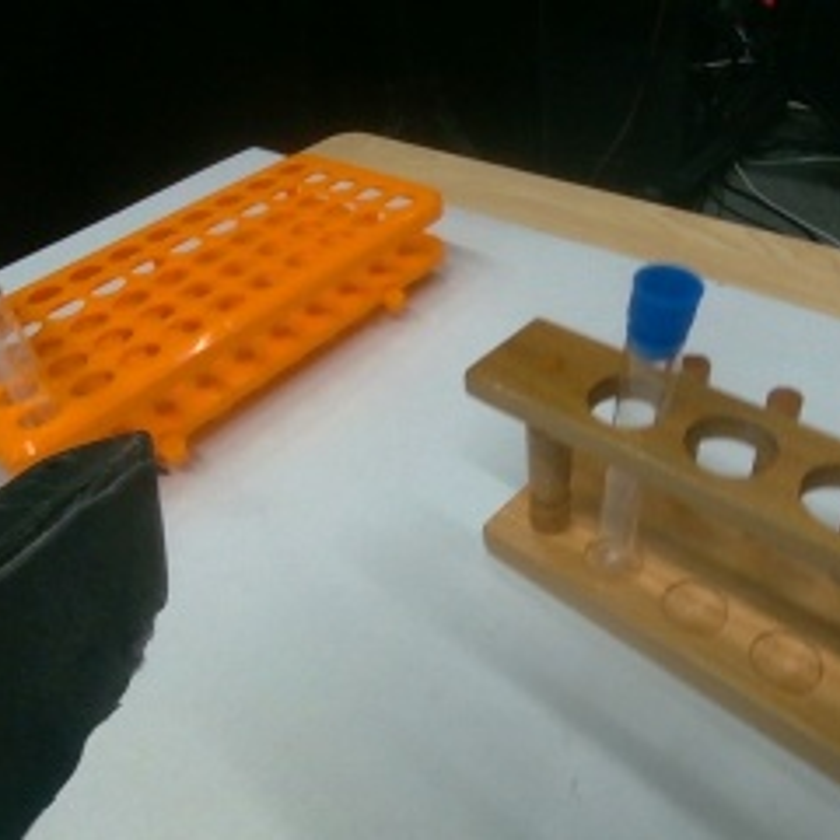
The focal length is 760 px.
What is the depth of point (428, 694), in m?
0.239
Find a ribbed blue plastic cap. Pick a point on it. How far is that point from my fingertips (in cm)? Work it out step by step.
Where the fingertips would meet: at (513, 463), depth ≈ 11.2 cm
Ribbed blue plastic cap: at (670, 288), depth ≈ 17.2 cm
Ahead = object depth - fingertip depth = 17.2 - 11.2 = 6.0 cm
Right of the fingertips ≈ 4.0 cm
Down from the fingertips ≈ -3.6 cm
Distance = sqrt(ahead^2 + right^2 + down^2) = sqrt(6.0^2 + 4.0^2 + (-3.6)^2) = 8.1 cm
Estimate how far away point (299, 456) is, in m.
0.329
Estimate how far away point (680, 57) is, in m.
1.445
